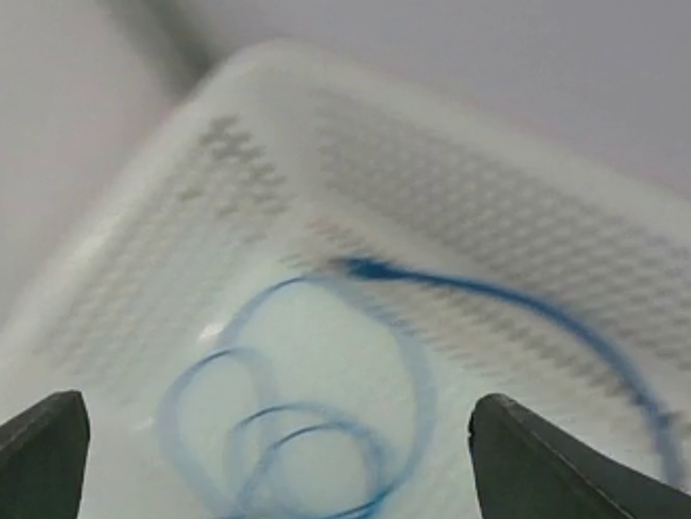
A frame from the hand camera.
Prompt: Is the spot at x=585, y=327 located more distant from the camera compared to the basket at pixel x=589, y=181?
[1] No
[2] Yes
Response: 2

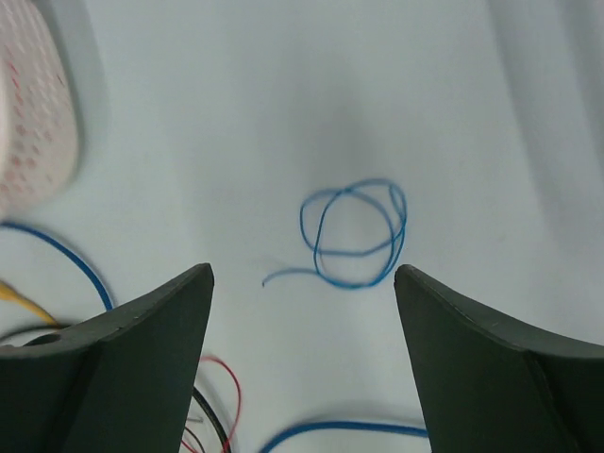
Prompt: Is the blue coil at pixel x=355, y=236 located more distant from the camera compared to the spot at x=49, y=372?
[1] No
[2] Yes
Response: 2

